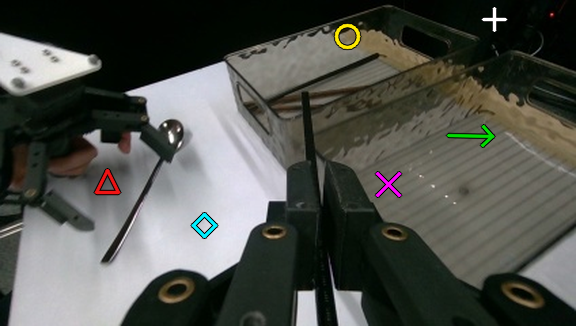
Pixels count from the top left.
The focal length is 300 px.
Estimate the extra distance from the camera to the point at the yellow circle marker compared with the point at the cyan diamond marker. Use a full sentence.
The camera's distance to the point at the yellow circle marker is greater than its distance to the point at the cyan diamond marker by 14.4 cm.
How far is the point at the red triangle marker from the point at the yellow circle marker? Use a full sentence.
Going straight from the point at the red triangle marker to the point at the yellow circle marker covers 36.7 cm.
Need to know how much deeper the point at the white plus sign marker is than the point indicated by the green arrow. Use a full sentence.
In this image, the point at the white plus sign marker is behind the point indicated by the green arrow by roughly 72.4 cm.
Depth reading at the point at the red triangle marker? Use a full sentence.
The camera sees the point at the red triangle marker at a depth of 33.2 cm.
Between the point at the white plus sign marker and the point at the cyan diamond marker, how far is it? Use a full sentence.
The distance separating the point at the cyan diamond marker and the point at the white plus sign marker is roughly 126.4 cm.
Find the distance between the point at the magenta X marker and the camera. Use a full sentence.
Looking through the camera, the point at the magenta X marker is about 29.3 cm away.
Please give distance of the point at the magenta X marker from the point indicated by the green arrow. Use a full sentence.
A straight line from the point at the magenta X marker to the point indicated by the green arrow would be 14.1 cm long.
